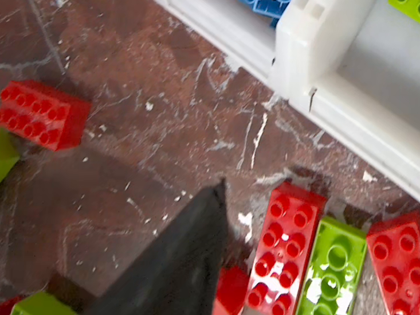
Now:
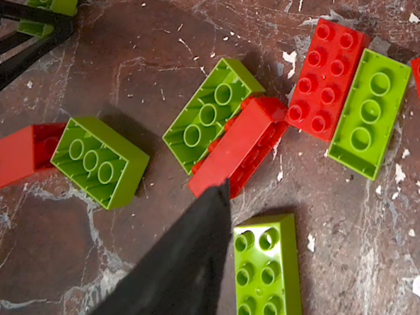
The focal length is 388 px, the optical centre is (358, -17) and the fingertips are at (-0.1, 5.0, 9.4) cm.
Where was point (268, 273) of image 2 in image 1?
out of view
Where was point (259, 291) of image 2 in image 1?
out of view
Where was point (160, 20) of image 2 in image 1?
[104, 178]
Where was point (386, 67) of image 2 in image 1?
[343, 236]
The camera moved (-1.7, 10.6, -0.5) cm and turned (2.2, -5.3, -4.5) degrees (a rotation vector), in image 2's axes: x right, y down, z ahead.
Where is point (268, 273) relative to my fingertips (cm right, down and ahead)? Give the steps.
Match in image 1: out of view, so can't triangulate
Estimated depth ≈ 21.9 cm
Right of the camera ≈ -5.1 cm
Down from the camera ≈ 15.3 cm
Offset = (right, down, depth) - fingertips = (-5.1, 15.3, 21.9) - (-0.1, 5.0, 9.4) = (-5.0, 10.3, 12.5) cm
Between the fingers? no
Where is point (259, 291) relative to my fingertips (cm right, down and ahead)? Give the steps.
Match in image 1: out of view, so can't triangulate
Estimated depth ≈ 21.8 cm
Right of the camera ≈ -5.5 cm
Down from the camera ≈ 16.2 cm
Offset = (right, down, depth) - fingertips = (-5.5, 16.2, 21.8) - (-0.1, 5.0, 9.4) = (-5.4, 11.2, 12.4) cm
Between the fingers? no
